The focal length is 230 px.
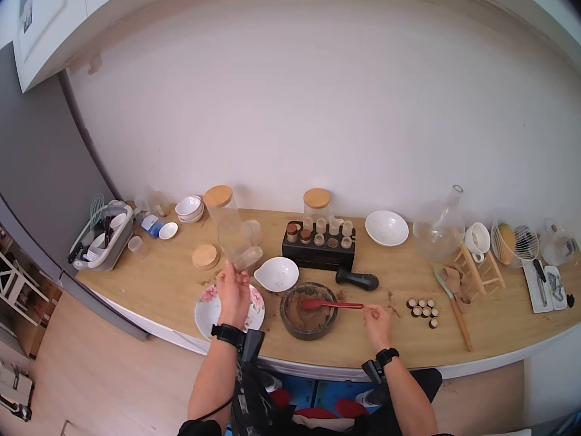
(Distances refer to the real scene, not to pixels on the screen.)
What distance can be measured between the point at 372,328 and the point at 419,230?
365 mm

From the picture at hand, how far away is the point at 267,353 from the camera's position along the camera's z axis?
1.738 feet

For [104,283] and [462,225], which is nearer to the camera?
[462,225]

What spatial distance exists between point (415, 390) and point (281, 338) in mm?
367

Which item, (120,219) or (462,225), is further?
(120,219)

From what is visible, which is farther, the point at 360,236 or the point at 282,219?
the point at 282,219

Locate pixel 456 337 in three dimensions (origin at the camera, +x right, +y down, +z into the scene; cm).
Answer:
(49.4, 35.2, 49.2)

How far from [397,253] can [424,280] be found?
130mm

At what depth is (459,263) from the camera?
2.084 ft

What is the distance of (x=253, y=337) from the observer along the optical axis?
1.319 ft

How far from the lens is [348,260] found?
0.657 metres

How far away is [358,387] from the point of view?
91.2cm

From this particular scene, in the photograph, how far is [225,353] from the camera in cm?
36.9

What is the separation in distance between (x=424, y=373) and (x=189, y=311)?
1.120 m

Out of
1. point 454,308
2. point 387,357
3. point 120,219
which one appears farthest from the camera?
point 120,219

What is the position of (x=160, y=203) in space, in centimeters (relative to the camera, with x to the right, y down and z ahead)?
(-59.7, -6.8, 95.6)

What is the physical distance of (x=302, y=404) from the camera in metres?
0.835

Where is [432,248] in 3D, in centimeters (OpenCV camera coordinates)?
(47.2, 10.2, 66.8)

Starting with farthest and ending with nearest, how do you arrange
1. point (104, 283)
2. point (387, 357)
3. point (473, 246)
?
point (104, 283), point (473, 246), point (387, 357)

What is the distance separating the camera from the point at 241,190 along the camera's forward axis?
2.884 ft

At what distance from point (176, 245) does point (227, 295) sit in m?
0.492

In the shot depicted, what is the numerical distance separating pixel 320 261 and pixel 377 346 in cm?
30.5

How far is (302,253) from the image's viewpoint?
2.217ft
